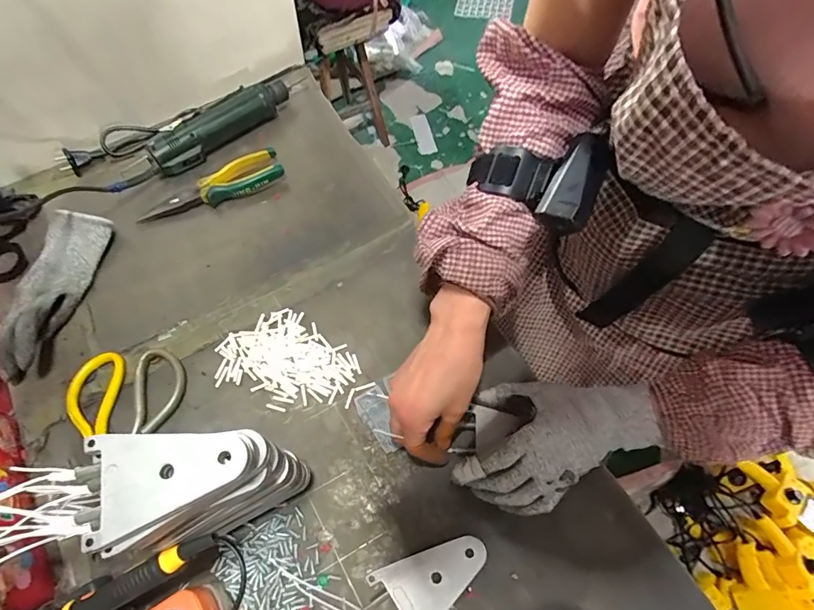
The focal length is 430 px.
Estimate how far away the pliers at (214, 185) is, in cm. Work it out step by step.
Edge pixels: (141, 222), (277, 155)
Physical size across the line of sight ≈ 20.0 cm
Size in the image = √((277 − 141)² + (222 − 155)²) = 152 px
Depth = focal length × physical size / size in the image = 430 × 20.0 / 152 = 56.6 cm
